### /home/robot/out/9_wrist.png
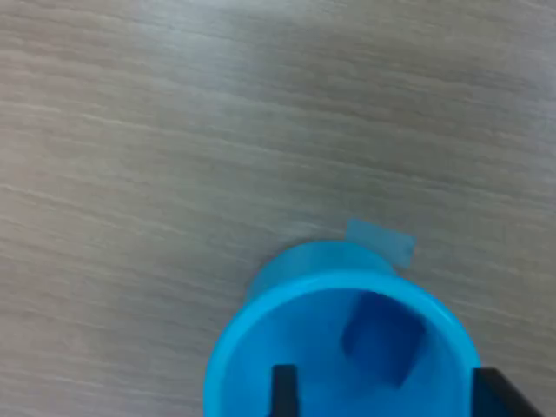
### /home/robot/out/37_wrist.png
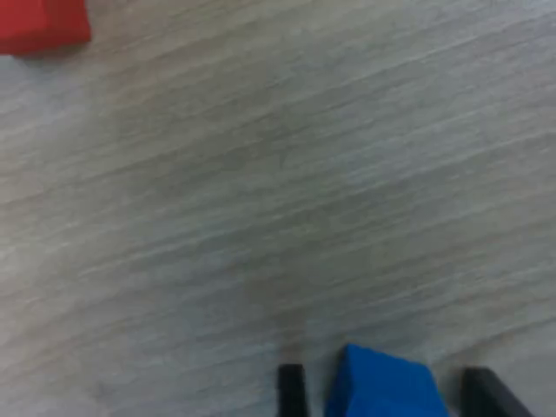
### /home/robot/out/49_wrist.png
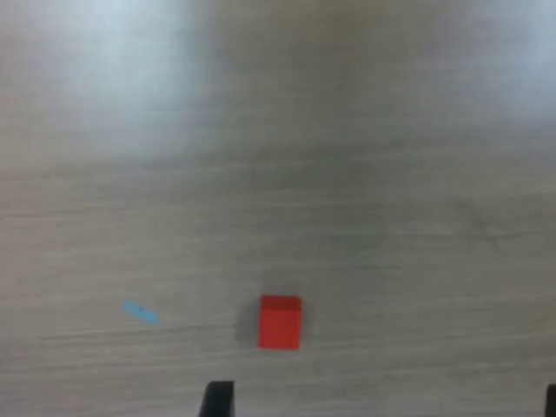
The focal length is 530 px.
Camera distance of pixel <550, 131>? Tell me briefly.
It's roughly 0.328 metres from the lens.

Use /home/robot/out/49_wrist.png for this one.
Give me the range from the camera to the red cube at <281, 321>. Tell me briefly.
Maybe 0.318 metres.

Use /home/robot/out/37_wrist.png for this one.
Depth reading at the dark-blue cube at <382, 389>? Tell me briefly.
About 0.141 metres.

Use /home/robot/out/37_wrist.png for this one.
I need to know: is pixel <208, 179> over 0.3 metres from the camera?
no

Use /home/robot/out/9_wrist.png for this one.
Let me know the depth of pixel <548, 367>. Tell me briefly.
0.267 metres from the camera.

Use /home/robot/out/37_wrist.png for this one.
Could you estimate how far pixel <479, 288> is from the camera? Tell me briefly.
Around 0.155 metres.

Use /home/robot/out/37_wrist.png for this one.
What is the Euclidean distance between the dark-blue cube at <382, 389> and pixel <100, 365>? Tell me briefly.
Estimated: 0.087 metres.

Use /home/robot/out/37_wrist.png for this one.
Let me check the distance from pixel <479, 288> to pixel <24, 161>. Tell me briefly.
Roughly 0.136 metres in a straight line.

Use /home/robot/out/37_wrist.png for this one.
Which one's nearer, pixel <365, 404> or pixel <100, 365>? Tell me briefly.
Should be pixel <365, 404>.

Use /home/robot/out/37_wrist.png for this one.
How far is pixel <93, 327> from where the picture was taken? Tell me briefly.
Its depth is about 0.165 metres.

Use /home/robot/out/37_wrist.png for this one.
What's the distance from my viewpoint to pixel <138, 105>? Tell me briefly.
Maybe 0.149 metres.

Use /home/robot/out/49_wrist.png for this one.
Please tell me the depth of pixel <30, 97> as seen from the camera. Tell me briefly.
I'd estimate 0.323 metres.

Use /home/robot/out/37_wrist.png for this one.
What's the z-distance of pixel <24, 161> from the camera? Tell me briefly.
Maybe 0.154 metres.

